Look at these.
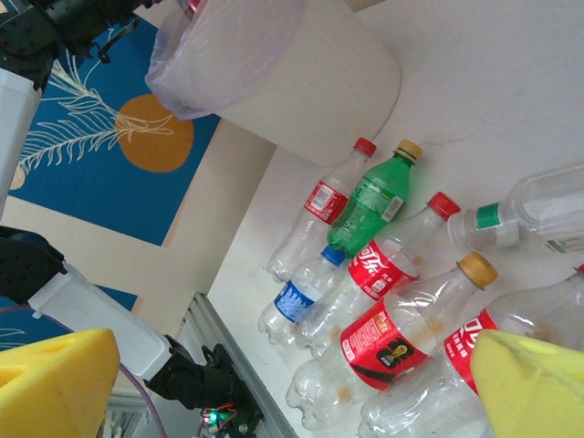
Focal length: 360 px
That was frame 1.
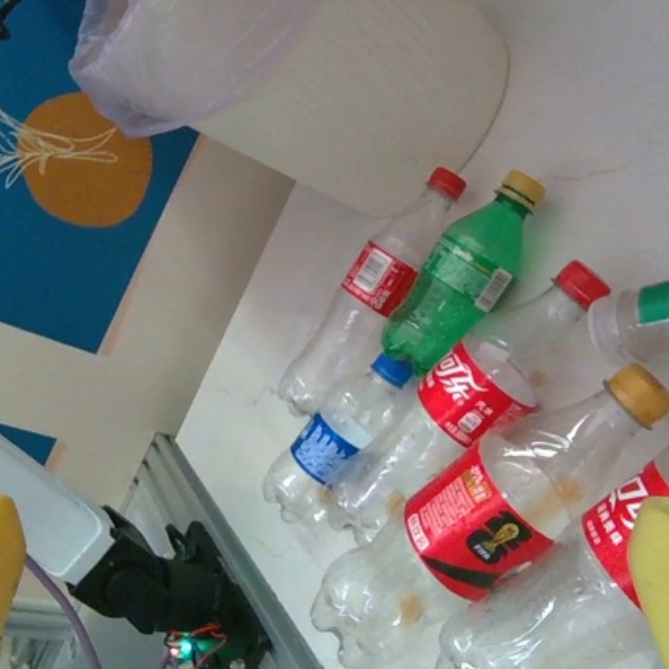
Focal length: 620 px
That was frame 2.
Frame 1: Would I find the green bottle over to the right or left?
right
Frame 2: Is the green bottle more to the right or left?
right
